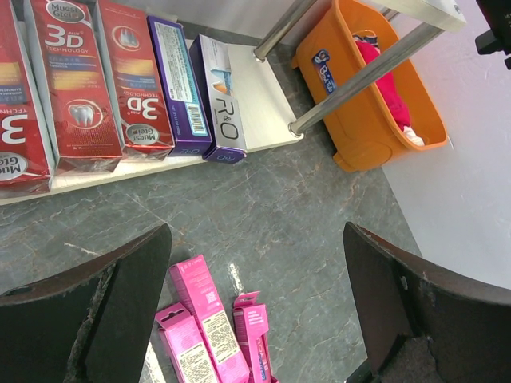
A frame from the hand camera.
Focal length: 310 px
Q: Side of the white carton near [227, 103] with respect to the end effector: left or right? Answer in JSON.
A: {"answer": "left"}
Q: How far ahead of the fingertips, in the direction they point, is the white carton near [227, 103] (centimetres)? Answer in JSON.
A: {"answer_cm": 28.5}
